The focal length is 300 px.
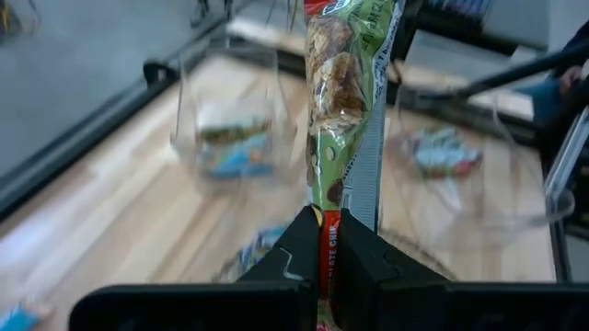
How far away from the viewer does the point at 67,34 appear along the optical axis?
228.9cm

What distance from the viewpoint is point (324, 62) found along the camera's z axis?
10.5 centimetres

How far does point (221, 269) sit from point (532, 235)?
0.464 m

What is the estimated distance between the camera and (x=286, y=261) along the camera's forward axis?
6.6cm

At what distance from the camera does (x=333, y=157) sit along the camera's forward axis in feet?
0.314

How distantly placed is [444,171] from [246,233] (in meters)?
0.346

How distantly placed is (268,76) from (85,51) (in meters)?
2.207

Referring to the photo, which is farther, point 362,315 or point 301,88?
point 301,88

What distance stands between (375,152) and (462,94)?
1.773 feet

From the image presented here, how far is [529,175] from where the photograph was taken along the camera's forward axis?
1.729 feet

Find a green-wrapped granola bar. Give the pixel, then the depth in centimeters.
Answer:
(347, 102), 10.1 centimeters

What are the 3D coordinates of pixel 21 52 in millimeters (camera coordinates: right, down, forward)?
(-1953, -816, 2092)

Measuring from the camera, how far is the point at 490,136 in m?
0.588

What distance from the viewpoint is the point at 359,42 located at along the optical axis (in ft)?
0.345

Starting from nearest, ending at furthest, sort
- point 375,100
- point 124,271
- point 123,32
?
1. point 375,100
2. point 124,271
3. point 123,32

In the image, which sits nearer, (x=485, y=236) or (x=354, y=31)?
(x=354, y=31)

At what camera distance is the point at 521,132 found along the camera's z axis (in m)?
0.567

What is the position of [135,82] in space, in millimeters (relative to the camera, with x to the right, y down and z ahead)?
(-1075, -571, 1969)
